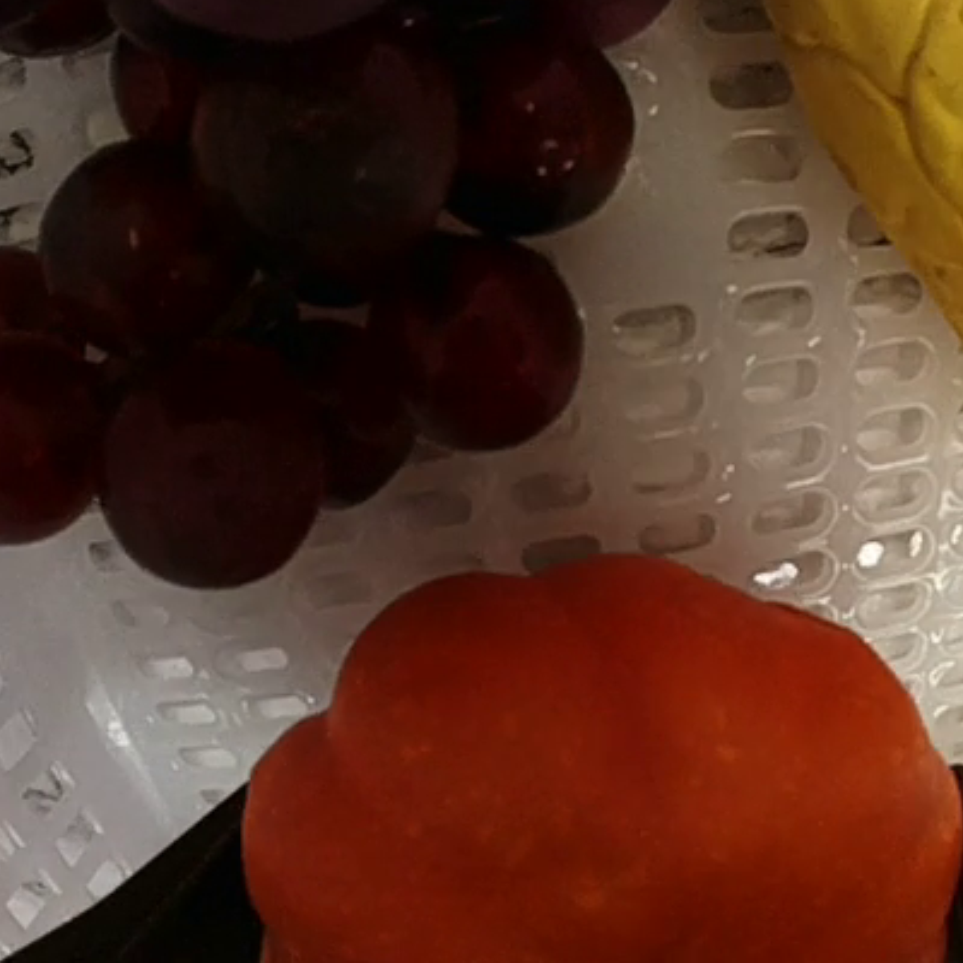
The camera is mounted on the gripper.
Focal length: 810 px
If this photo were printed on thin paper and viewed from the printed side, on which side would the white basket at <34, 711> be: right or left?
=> Left
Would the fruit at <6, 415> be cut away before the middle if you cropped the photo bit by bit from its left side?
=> Yes
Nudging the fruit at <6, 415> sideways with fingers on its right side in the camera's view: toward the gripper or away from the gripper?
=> Away from the gripper
